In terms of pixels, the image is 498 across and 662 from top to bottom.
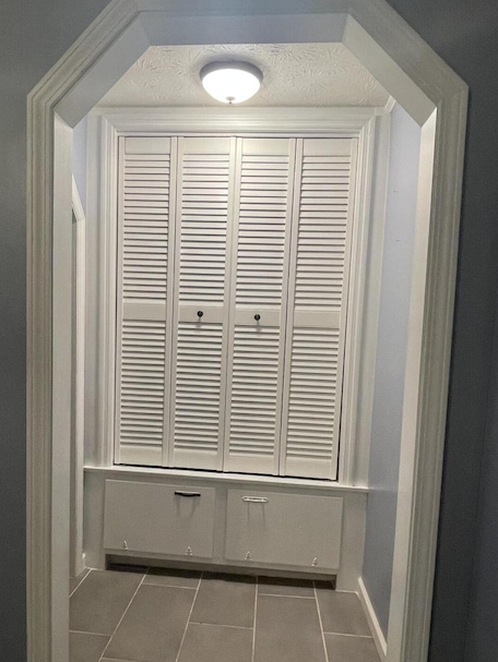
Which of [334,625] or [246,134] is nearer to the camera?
[334,625]

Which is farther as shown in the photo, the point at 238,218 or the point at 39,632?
the point at 238,218

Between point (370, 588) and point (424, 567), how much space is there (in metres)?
1.35

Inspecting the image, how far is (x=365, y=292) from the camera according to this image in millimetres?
2825

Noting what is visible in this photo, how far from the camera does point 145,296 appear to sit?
2.94 m

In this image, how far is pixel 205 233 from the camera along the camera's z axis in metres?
2.91

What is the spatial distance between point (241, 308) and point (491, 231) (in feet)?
5.46

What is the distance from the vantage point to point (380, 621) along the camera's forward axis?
2.29 m

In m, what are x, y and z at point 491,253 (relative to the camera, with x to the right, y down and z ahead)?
(0.58, -0.18, 1.35)

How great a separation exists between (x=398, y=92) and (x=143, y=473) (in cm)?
219

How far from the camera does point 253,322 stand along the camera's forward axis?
2885 mm

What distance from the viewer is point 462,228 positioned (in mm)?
1355

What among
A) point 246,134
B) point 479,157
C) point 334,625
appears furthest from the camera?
point 246,134

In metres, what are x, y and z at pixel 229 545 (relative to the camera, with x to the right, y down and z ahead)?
(-0.10, 1.17, 2.82)

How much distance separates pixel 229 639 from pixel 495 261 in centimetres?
189

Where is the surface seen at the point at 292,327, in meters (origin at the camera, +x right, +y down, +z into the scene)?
(0.23, -0.01, 2.88)

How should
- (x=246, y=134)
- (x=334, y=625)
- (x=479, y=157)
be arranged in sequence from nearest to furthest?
(x=479, y=157) < (x=334, y=625) < (x=246, y=134)

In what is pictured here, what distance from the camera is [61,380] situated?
1.50 metres

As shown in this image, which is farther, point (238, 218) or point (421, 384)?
point (238, 218)

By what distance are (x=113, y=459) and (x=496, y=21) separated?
252 centimetres

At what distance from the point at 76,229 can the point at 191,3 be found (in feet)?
5.33

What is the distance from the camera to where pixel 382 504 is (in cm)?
242

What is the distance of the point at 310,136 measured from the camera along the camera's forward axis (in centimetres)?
287
